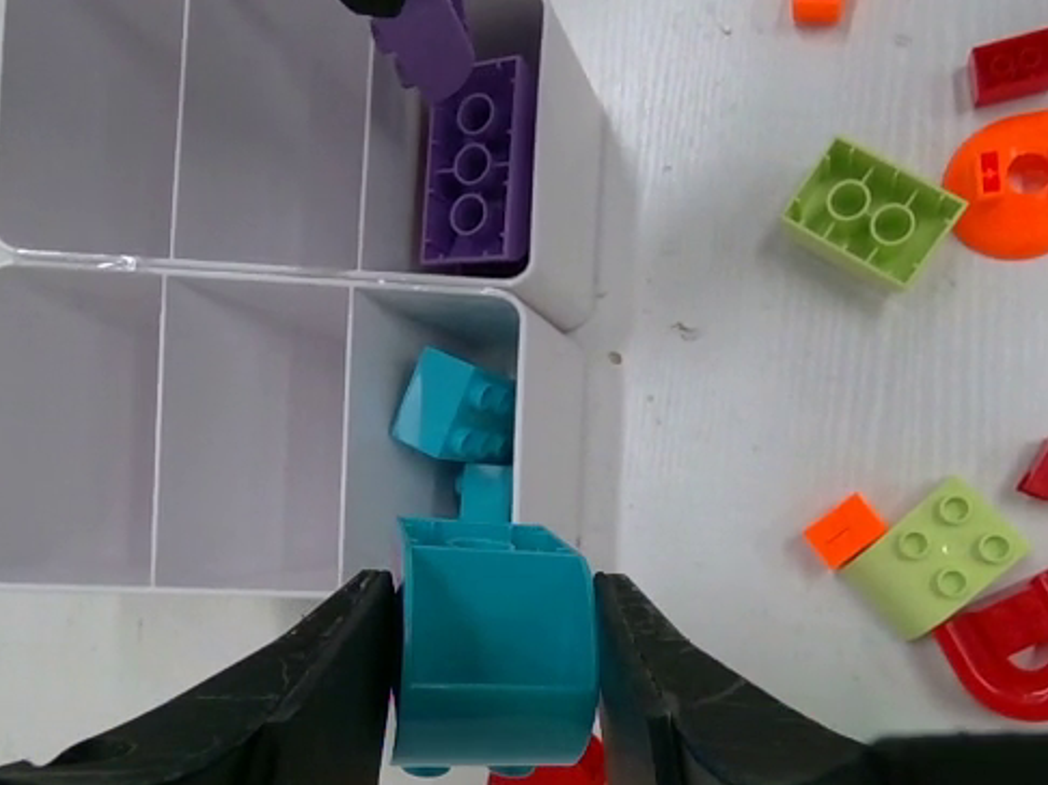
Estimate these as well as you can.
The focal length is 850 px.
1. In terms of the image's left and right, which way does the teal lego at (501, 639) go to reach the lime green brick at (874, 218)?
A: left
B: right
B
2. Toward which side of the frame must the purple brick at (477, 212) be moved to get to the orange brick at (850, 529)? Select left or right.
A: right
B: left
A
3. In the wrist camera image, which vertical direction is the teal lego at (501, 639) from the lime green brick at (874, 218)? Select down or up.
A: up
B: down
B
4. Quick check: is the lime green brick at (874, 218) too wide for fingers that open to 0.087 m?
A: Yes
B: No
B
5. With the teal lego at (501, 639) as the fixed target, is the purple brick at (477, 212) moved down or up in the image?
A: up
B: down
B
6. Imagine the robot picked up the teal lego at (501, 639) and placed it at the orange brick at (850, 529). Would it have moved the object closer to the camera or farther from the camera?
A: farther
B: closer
A
